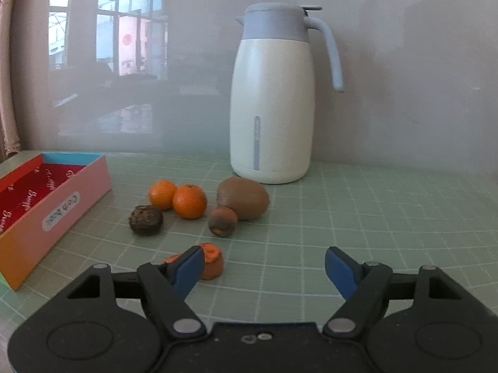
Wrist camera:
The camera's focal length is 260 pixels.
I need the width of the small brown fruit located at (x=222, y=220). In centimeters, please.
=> 3.1 centimeters
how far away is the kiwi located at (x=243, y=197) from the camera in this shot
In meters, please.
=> 0.291 meters
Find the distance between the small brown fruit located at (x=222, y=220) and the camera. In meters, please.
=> 0.271 meters
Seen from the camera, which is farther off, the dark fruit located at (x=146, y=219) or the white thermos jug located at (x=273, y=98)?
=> The white thermos jug
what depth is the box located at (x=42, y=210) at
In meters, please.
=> 0.213 meters
